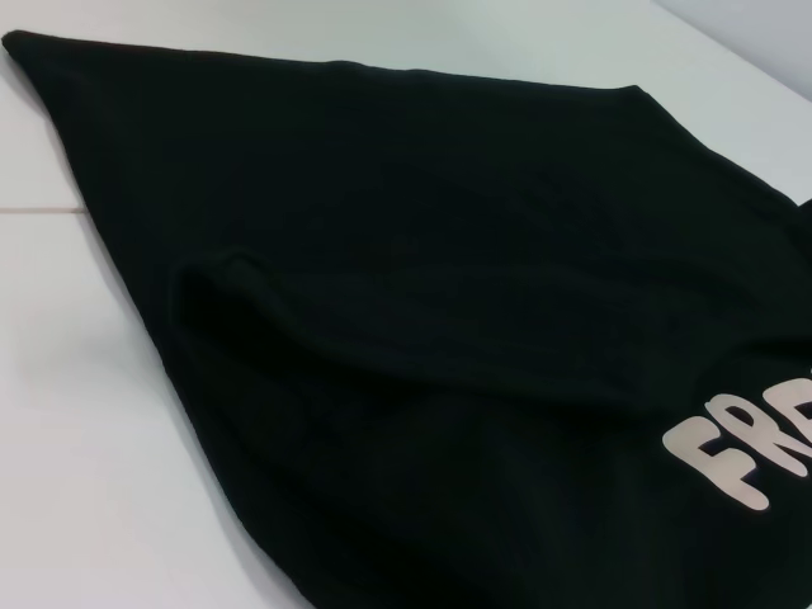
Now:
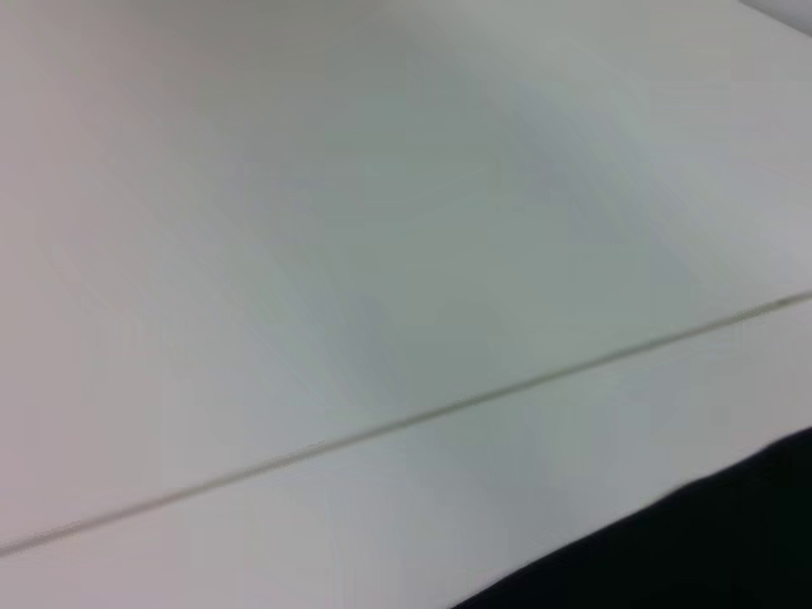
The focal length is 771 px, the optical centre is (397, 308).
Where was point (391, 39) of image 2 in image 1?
out of view
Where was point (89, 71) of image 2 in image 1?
out of view
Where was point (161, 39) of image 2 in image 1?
out of view
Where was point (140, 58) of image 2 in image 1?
out of view
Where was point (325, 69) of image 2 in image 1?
out of view
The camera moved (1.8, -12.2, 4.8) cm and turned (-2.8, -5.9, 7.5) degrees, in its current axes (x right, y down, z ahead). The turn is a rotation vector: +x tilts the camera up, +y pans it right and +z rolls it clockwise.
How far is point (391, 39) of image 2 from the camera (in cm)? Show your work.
Match in image 1: out of view, so can't triangulate
Depth ~ 69.2 cm
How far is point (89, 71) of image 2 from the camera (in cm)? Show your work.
Match in image 1: out of view, so can't triangulate
Depth ~ 55.7 cm
